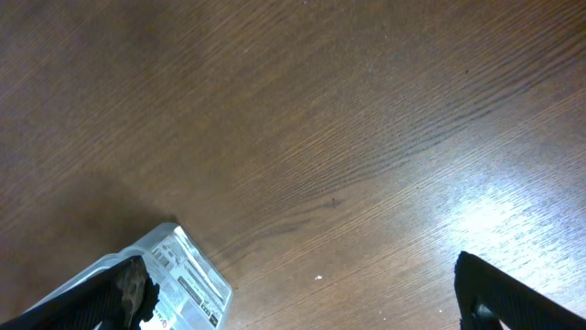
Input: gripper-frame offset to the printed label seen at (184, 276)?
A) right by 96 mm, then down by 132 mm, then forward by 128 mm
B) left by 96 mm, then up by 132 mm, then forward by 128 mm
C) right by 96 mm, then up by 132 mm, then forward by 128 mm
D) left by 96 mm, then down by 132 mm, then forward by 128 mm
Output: D)
